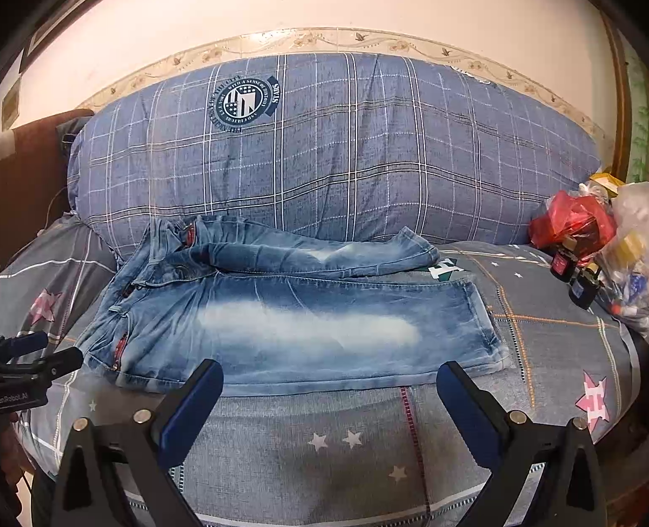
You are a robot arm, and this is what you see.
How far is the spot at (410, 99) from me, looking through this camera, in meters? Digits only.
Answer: 0.464
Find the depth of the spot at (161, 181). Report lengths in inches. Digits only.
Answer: 18.4
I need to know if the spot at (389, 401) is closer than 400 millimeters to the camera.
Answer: yes
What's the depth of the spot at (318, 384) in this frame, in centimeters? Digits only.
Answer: 22.4
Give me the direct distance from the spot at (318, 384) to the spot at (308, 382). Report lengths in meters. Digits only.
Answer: 0.009
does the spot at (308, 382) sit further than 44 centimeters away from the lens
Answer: no
